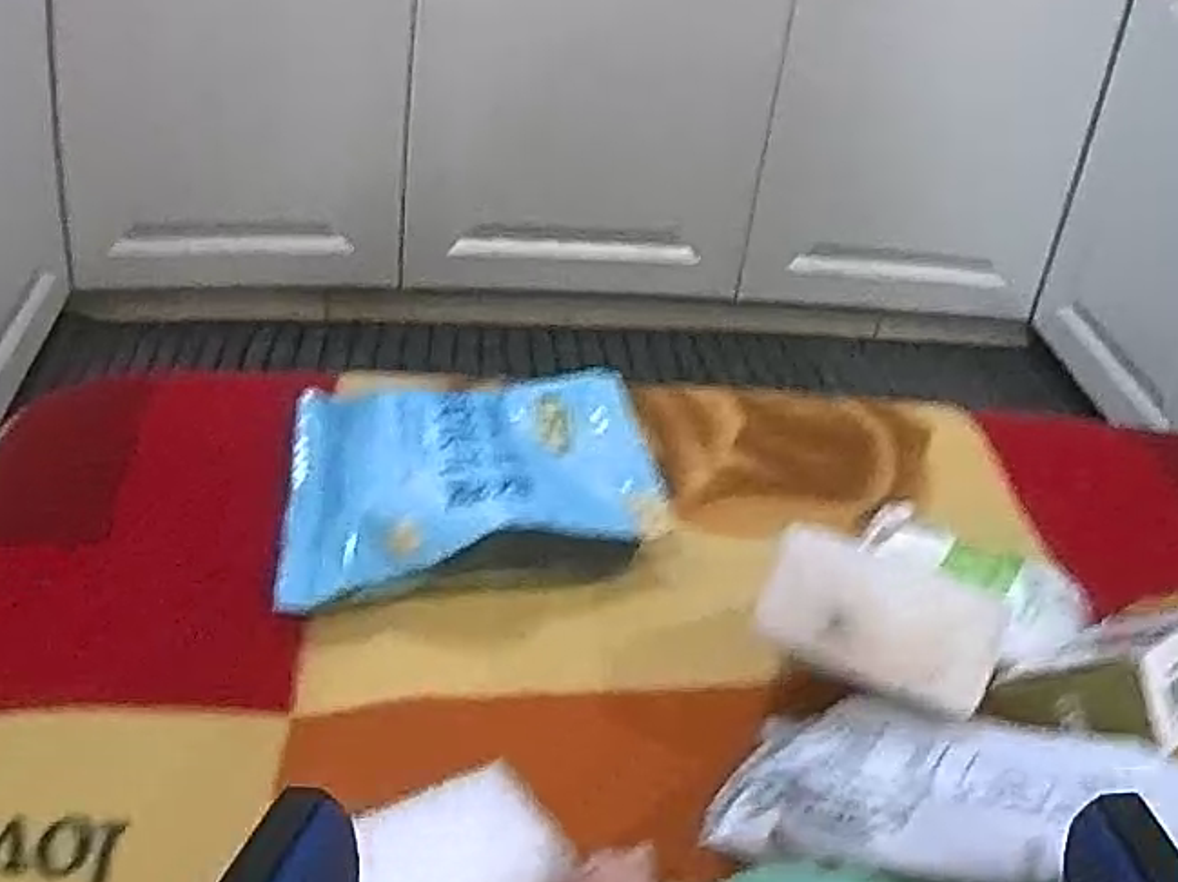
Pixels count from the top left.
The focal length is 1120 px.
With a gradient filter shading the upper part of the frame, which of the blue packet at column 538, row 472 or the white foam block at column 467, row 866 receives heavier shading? the blue packet
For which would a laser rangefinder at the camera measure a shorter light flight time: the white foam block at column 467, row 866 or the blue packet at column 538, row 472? the white foam block
